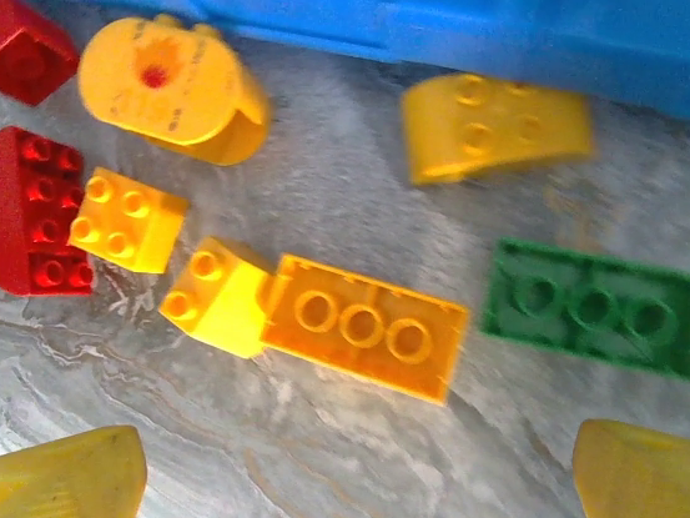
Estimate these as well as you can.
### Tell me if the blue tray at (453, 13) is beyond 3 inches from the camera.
Yep

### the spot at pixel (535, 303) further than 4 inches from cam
Yep

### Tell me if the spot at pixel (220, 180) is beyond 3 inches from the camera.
Yep

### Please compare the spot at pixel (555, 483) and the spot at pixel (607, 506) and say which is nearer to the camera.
The spot at pixel (607, 506)

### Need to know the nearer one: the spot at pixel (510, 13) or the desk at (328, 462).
The spot at pixel (510, 13)

